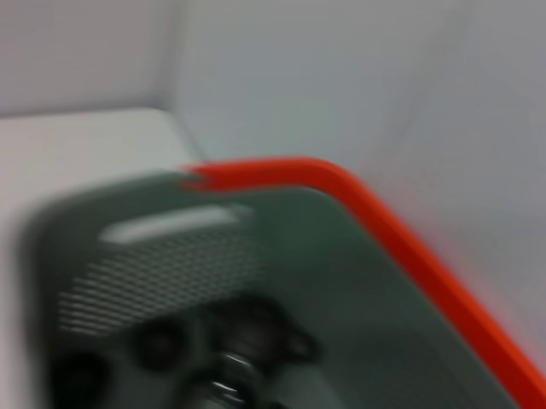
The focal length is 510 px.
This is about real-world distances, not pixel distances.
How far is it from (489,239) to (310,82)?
8.29 inches

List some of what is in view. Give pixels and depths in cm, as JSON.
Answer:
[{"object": "bin", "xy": [257, 281], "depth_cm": 50.9}]

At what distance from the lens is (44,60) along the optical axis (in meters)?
0.619

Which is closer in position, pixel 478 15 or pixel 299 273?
pixel 478 15

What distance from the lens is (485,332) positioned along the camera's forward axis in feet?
1.097

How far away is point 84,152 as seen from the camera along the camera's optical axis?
0.640m

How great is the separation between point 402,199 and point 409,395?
151mm

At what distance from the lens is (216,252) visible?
45.0 cm

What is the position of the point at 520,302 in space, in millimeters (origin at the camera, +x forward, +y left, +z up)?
(329, -153, -60)

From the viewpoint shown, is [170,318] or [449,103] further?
[170,318]

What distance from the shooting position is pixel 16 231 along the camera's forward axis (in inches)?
11.53

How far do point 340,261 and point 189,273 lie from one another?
13.2 cm

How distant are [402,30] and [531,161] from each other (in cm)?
13.0

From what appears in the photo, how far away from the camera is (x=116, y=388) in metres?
0.431

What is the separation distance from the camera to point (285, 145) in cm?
51.1

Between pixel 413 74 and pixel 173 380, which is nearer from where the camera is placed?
pixel 413 74

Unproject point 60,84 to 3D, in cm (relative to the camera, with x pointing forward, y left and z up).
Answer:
(65.3, 27.2, 15.3)

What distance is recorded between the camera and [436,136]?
0.358m
